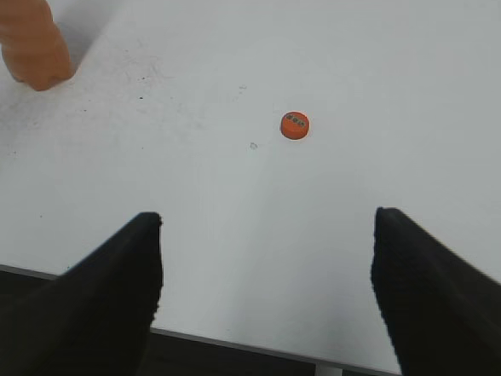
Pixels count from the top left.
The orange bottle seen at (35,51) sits 0.374 m from the gripper's fingertips.
